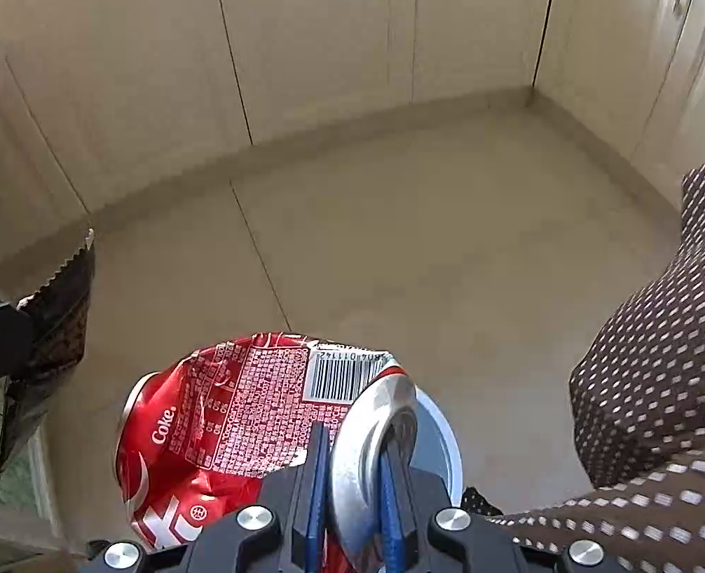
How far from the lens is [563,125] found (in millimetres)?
1116

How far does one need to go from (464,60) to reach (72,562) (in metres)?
1.347

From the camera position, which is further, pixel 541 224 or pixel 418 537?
pixel 541 224

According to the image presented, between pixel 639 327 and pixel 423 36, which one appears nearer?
pixel 639 327

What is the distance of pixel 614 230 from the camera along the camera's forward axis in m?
0.898

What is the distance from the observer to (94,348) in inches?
29.97

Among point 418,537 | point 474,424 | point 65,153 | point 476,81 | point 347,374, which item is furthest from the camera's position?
point 476,81

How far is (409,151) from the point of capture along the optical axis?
1.063 meters

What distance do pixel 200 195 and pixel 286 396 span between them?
966mm

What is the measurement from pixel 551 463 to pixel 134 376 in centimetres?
74.9

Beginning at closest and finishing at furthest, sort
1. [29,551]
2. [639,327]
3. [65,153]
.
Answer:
[639,327]
[29,551]
[65,153]

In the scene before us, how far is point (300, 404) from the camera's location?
5.36 inches

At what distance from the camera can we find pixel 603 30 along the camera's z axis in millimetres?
817

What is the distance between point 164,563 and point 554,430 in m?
0.708

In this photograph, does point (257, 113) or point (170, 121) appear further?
point (257, 113)

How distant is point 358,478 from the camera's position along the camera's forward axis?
0.096 m

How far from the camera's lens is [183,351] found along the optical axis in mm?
754

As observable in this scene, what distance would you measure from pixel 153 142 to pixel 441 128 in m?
0.741

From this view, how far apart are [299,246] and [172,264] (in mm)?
280

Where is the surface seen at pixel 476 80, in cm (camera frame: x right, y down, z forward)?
(34.0, -57.7, 107.2)

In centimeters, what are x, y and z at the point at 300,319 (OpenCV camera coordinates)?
(-9.3, 5.9, 78.3)

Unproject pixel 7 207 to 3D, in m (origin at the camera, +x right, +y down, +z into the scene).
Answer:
(-0.783, -0.205, 0.748)

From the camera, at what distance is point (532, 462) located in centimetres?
60.8
